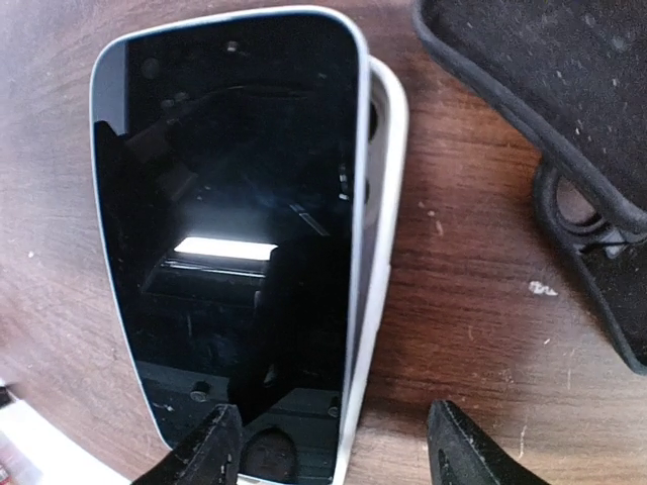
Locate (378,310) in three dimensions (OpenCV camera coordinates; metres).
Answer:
(0.012, 0.016, 0.078)

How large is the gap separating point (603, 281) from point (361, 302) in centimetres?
6.5

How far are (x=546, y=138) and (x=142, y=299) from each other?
0.346ft

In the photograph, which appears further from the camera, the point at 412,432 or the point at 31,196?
the point at 31,196

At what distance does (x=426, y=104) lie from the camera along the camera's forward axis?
0.254 feet

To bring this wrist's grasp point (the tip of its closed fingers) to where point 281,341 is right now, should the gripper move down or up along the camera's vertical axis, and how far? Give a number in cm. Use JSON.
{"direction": "up", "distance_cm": 2.9}

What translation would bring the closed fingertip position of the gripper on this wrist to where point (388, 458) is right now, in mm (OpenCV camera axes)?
(19, 22, 11)

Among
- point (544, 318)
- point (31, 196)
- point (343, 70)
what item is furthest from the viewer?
point (31, 196)

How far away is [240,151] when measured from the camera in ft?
0.230

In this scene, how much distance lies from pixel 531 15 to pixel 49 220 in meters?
0.195

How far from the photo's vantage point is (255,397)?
91 millimetres

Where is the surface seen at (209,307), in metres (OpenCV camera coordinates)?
(-0.030, 0.017, 0.083)

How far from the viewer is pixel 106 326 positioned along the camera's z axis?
0.412ft

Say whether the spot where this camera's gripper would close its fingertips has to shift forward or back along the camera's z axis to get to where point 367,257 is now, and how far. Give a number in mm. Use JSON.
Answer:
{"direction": "back", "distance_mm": 17}

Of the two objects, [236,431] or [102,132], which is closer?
[102,132]

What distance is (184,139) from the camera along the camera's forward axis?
0.234 feet

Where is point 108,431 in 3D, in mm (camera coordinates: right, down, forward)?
(-129, 112, 150)

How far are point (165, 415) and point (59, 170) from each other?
11.1 centimetres

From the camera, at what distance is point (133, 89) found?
0.069 meters

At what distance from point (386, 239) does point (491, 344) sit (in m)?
0.045

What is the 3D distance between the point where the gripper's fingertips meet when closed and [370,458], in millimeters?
29

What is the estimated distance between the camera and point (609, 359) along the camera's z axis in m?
0.076

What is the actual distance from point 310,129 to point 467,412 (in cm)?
9.3

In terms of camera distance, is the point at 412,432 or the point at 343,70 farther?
the point at 412,432

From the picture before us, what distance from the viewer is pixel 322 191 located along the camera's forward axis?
69 millimetres

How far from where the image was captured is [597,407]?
80mm

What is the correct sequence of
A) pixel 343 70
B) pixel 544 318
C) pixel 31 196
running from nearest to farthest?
pixel 343 70, pixel 544 318, pixel 31 196
